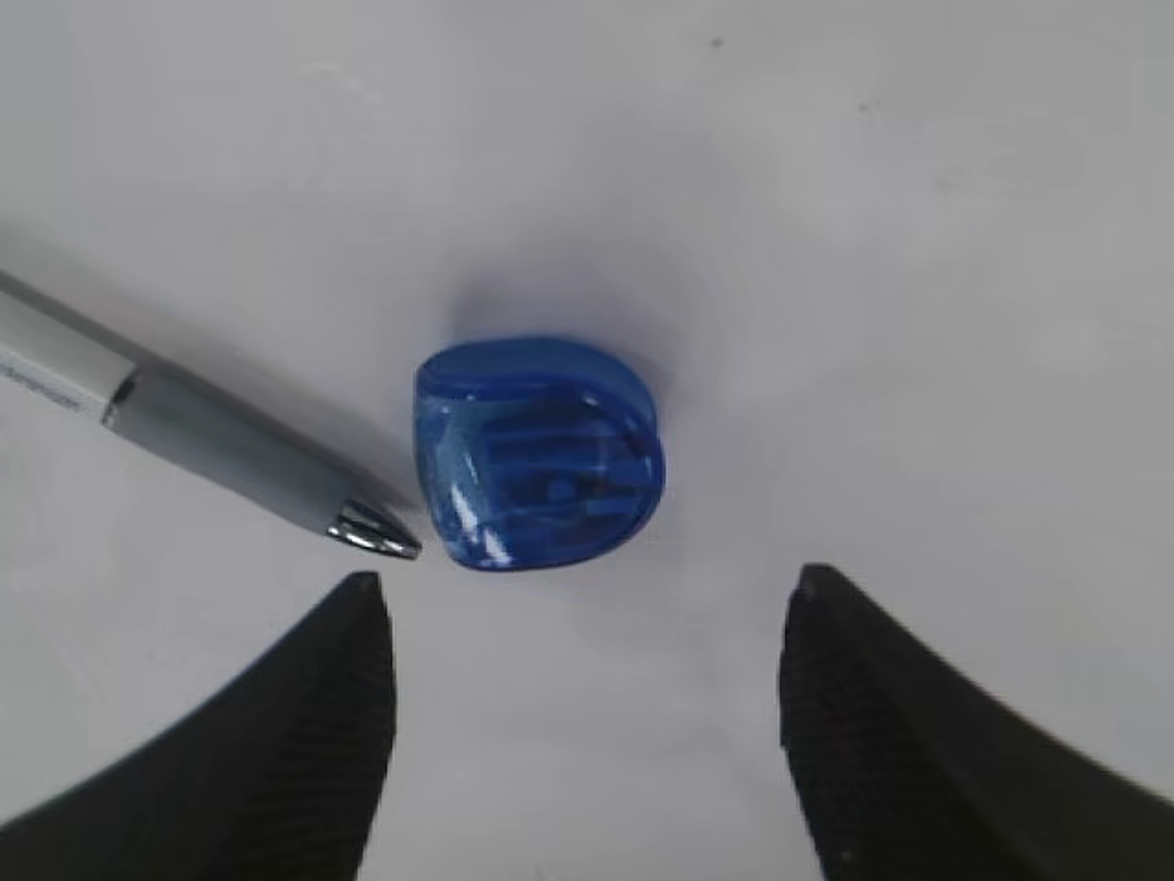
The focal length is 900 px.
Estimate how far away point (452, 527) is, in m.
0.147
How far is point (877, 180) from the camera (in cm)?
14.1
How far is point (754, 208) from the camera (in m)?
0.143
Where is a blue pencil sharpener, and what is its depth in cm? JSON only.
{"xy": [540, 459], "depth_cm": 14.2}
